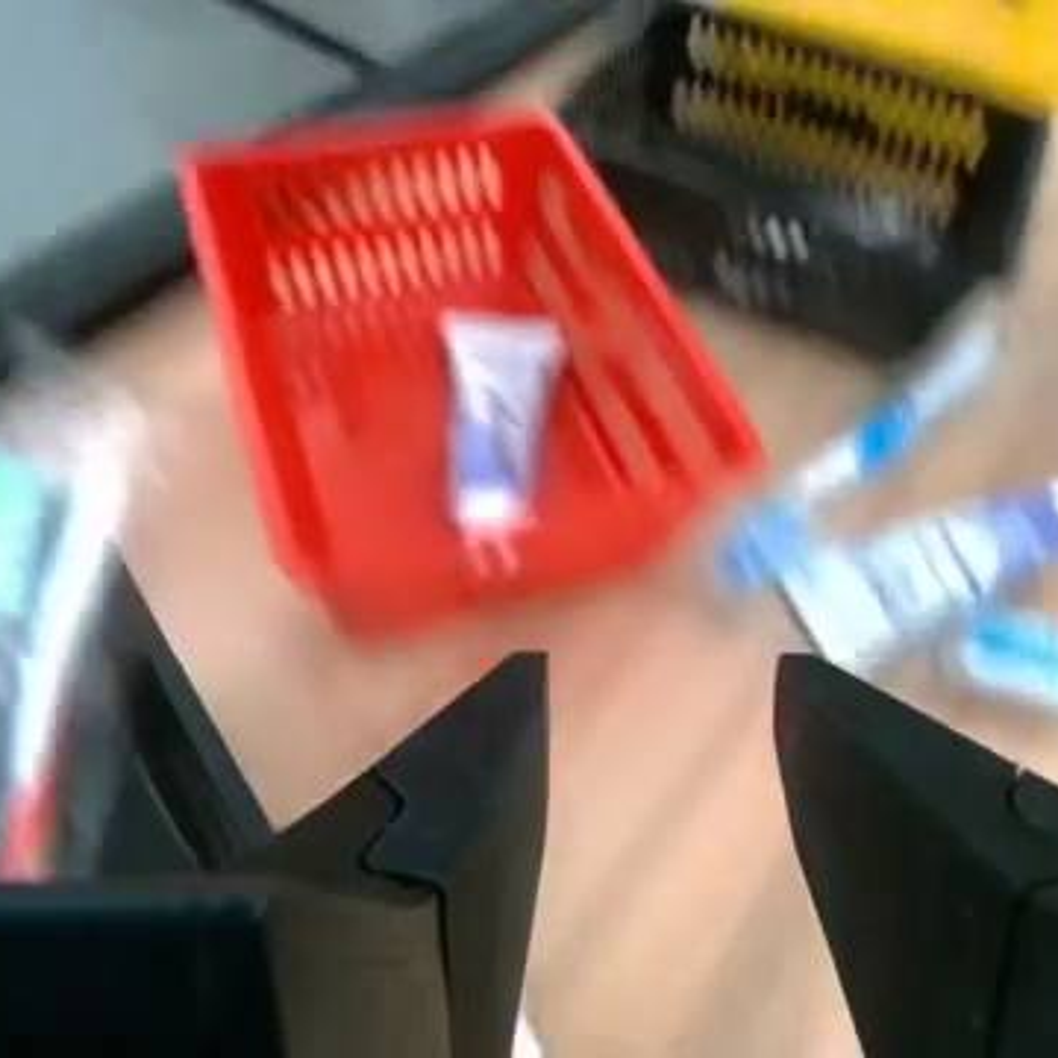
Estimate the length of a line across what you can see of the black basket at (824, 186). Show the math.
True size ≈ 15.3 cm
Opposite edges: (567, 102), (1015, 256)
Size in pixels = √((1015 − 567)² + (256 − 102)²) = 474 px
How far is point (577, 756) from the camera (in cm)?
23.4
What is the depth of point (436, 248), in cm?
30.5
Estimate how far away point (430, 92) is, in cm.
35.9
